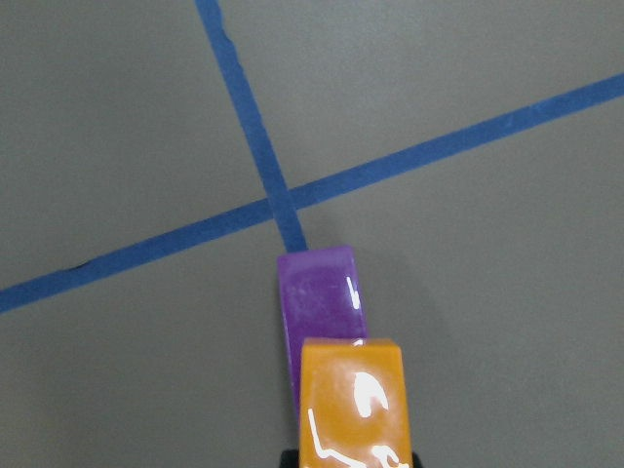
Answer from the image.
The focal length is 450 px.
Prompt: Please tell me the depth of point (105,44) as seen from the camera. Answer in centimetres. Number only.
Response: 20.7

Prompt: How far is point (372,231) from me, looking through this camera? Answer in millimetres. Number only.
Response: 202

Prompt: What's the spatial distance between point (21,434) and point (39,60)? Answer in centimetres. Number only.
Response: 16.9

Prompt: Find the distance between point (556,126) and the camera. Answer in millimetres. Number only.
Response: 204

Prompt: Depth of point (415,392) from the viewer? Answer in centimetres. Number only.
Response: 19.9

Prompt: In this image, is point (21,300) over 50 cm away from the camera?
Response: no

